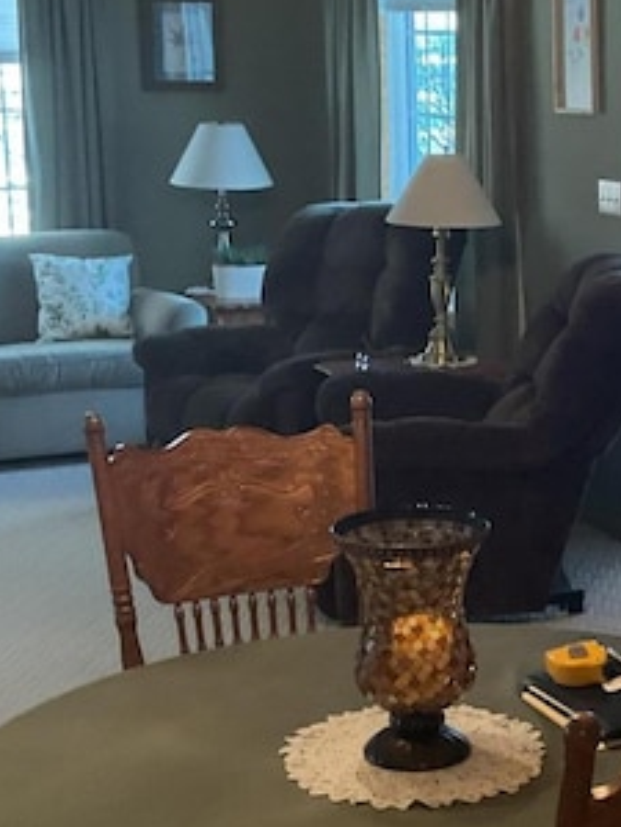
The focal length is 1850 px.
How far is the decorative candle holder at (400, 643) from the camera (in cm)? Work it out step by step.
Endpoints: (408, 512), (408, 774)
Actual size ~ 30.1 cm
Apparent size = 774 - 512 = 262 px
Depth = focal length * actual size / apparent size = 1850 * 30.1 / 262 = 212.5 cm
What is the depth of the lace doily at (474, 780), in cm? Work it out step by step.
Endpoints: (281, 762), (545, 757)
Actual size ~ 31.0 cm
Apparent size = sqrt((545 - 281)**2 + (762 - 757)**2) = 264 px
Depth = focal length * actual size / apparent size = 1850 * 31.0 / 264 = 217.2 cm
